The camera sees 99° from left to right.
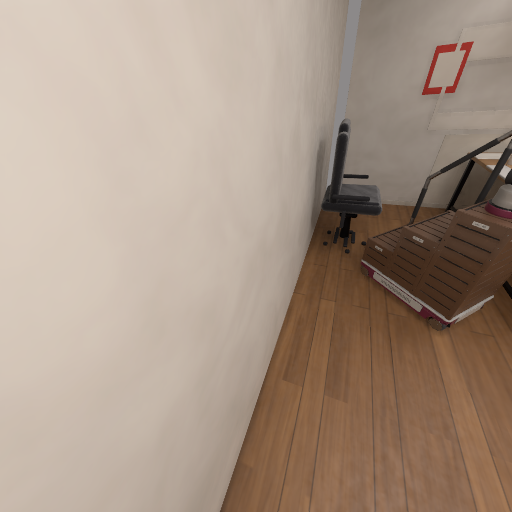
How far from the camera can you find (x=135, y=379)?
37.8 centimetres

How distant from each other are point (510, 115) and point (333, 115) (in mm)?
1782

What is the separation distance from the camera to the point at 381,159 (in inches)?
115.37

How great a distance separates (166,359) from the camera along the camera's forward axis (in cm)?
44.8

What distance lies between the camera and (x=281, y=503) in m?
0.97

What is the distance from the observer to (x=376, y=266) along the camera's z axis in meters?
1.89

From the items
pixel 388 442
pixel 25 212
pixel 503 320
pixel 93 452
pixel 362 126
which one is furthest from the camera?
pixel 362 126

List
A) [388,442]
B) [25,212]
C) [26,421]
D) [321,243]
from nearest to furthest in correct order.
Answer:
1. [25,212]
2. [26,421]
3. [388,442]
4. [321,243]

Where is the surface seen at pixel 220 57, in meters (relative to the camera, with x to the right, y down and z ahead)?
(-0.074, -0.413, 0.452)

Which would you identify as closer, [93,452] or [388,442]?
[93,452]

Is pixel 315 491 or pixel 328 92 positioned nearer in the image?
pixel 315 491

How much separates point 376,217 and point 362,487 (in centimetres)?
274.3

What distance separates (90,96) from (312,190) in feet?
6.56

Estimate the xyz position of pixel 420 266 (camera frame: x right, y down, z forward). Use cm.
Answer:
(115.2, 7.4, 152.1)

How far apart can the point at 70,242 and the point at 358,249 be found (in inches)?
99.92

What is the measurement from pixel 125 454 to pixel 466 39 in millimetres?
3752

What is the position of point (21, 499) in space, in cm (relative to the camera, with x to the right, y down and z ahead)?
(-26.7, 27.8, 24.8)

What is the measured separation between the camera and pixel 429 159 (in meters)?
2.75

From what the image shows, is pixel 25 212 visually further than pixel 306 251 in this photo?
No

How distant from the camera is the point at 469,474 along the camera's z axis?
100.0 cm

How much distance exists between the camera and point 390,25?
222.9 cm

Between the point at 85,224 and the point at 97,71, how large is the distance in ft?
0.58

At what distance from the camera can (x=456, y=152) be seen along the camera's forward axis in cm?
260.9
